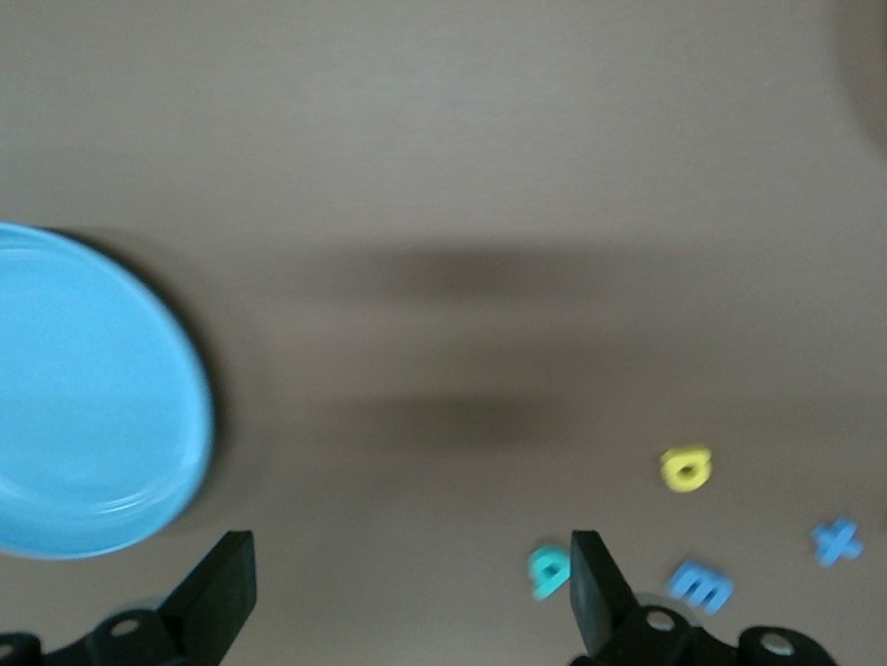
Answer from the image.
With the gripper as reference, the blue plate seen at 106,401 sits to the left.
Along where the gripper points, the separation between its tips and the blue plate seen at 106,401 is 15.6 centimeters.
